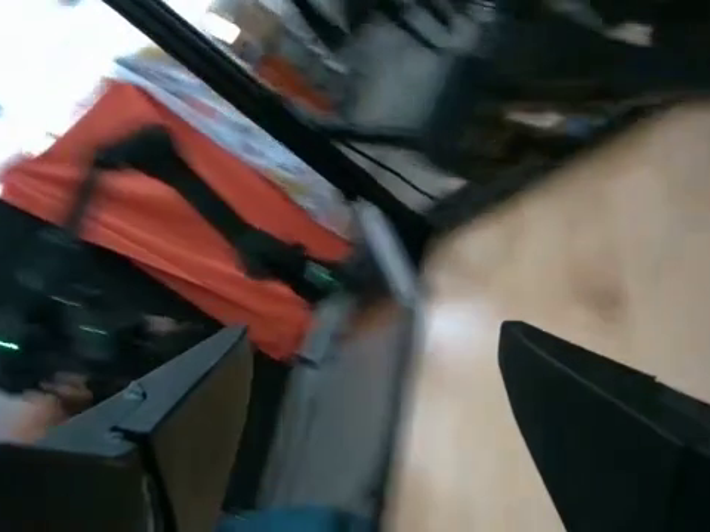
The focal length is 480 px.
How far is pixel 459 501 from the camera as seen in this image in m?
0.393

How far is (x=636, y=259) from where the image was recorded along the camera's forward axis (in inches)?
15.58

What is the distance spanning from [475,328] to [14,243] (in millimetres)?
2226

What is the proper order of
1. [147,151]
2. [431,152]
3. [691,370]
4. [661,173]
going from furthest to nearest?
[147,151] → [661,173] → [691,370] → [431,152]

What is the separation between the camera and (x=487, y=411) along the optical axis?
1.399 feet

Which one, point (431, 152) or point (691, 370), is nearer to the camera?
point (431, 152)

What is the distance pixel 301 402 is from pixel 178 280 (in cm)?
85.2

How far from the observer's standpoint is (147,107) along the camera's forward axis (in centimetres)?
272.6

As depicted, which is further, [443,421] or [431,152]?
[443,421]

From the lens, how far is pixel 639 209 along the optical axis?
0.423 meters

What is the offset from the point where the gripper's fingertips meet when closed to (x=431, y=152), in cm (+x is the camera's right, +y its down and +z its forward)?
(2.4, -6.1, 7.0)

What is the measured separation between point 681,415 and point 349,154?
1.917ft

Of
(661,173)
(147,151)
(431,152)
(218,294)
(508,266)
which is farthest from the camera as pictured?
(218,294)

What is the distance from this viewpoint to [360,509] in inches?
18.05

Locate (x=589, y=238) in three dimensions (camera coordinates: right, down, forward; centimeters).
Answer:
(21.3, -2.5, 45.0)

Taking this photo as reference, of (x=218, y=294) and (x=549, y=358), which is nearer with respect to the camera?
(x=549, y=358)

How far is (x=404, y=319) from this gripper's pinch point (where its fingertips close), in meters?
0.506

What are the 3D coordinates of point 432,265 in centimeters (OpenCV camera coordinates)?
(10.3, -0.1, 65.4)

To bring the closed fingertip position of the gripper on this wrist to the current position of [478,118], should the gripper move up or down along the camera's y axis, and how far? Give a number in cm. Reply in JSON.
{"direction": "up", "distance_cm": 7.5}

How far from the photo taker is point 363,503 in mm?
465

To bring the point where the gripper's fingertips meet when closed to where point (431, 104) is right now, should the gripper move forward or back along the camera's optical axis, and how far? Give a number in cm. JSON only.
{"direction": "forward", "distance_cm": 7.3}

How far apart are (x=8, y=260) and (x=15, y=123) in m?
1.103

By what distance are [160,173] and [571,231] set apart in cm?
49.0

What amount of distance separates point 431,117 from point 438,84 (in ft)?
0.042

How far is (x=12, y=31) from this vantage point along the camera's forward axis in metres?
2.521

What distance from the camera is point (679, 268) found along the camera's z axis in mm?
362

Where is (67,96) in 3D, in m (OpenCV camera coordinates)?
(-1.731, -1.020, 2.755)
